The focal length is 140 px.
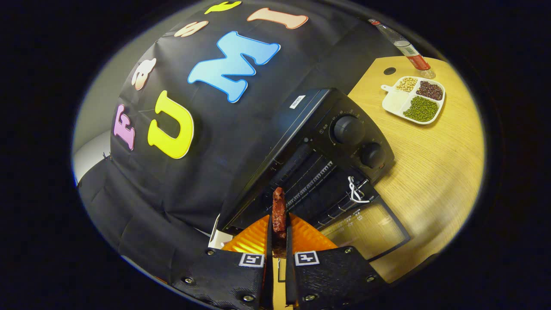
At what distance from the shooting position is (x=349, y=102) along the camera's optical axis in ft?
0.419

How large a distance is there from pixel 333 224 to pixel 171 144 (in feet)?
2.266

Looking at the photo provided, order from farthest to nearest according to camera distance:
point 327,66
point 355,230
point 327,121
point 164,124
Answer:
point 164,124
point 327,66
point 355,230
point 327,121

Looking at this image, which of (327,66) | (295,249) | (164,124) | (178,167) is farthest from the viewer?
(178,167)

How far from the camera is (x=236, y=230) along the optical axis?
0.716 ft

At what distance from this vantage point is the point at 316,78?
396 mm

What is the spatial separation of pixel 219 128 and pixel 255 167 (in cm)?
36.8

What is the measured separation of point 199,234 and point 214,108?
2.752 ft

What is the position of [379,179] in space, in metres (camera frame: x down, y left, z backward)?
(0.043, -0.179, -0.192)

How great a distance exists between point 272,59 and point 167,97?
0.469m

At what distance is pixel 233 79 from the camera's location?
0.406m

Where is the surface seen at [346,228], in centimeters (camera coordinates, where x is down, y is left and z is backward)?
(13.9, -12.1, -18.8)

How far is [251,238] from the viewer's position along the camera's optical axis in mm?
85

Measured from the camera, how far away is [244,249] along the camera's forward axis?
6.9cm

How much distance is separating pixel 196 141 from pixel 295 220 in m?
0.550

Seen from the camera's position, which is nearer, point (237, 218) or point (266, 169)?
point (266, 169)

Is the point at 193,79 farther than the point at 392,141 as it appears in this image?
Yes

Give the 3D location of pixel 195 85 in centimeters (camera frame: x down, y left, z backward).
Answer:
(-31.4, 31.1, -39.6)

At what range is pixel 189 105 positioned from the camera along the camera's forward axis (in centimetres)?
43.3

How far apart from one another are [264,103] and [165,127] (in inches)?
18.29

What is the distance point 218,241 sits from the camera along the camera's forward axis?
1.078ft

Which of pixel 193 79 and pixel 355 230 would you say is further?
pixel 193 79

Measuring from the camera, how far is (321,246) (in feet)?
0.233
